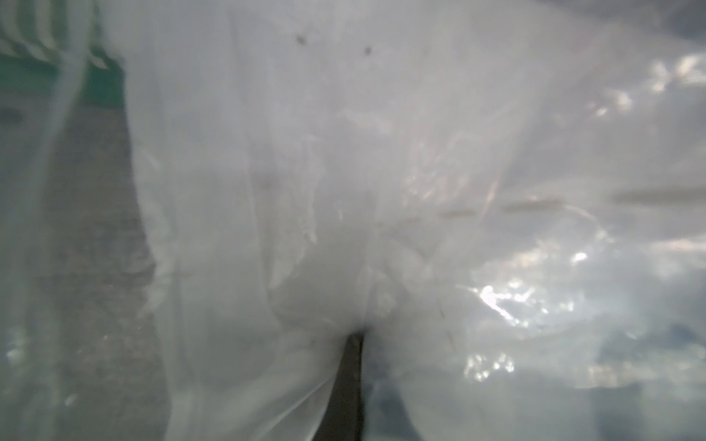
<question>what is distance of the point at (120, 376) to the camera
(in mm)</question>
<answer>125</answer>
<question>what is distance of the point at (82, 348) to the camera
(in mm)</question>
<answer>121</answer>
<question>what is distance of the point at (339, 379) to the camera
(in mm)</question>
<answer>71</answer>
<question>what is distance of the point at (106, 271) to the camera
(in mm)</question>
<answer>124</answer>
